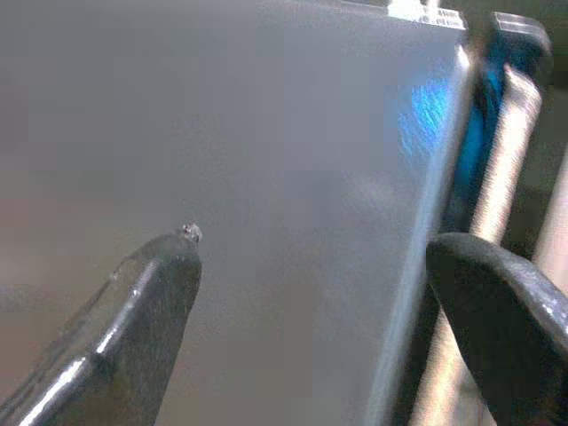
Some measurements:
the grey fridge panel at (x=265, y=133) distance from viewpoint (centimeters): 19
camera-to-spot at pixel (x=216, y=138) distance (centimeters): 19
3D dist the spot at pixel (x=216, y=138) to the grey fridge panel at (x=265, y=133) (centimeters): 3
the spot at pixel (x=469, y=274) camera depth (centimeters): 8
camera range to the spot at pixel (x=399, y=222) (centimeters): 19
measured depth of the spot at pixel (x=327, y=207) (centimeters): 19
